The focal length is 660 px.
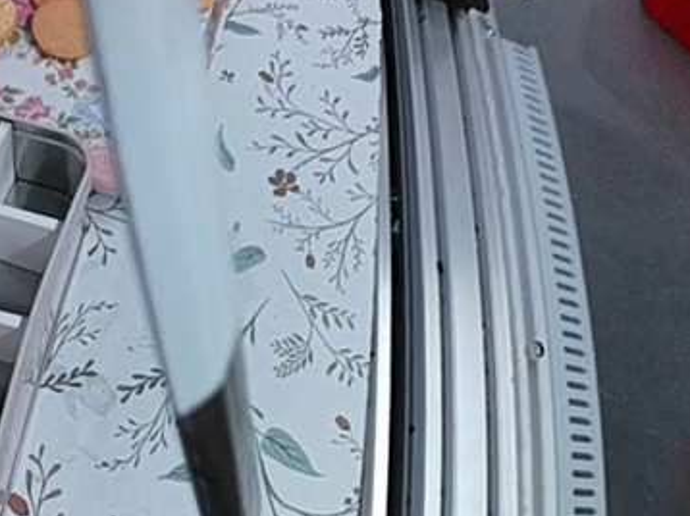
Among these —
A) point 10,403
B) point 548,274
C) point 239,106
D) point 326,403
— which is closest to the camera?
point 10,403

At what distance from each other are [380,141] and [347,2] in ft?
0.41

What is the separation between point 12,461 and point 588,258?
0.38m

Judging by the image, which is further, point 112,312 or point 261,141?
point 261,141

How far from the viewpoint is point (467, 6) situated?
0.52m

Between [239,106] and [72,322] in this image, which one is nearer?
[72,322]

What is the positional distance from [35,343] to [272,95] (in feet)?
0.73

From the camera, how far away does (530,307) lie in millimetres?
396

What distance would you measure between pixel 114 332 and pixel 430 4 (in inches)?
14.58

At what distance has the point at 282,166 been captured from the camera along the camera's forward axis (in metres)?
0.37

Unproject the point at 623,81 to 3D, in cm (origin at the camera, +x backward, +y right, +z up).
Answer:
(-58.2, 27.0, 16.7)

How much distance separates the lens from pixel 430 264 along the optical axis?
38.2 centimetres

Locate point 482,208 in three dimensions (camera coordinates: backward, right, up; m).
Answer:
(-0.418, 0.089, 0.032)

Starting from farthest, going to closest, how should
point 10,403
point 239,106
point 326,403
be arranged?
point 239,106 → point 326,403 → point 10,403

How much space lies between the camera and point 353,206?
1.238 ft

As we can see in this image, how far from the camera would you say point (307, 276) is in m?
0.34

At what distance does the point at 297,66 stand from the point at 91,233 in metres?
0.18

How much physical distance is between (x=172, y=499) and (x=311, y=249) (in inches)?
5.94

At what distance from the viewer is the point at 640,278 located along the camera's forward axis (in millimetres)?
456

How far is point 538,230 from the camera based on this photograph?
0.43 m

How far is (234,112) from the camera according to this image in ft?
1.23

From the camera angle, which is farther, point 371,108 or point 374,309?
point 371,108

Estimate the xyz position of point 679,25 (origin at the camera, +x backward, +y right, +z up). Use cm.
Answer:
(-68.6, 40.3, 27.2)
